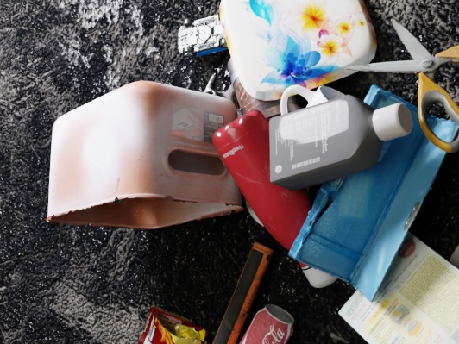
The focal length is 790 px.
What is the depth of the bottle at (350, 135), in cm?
90.4
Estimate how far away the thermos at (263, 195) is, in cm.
99.5
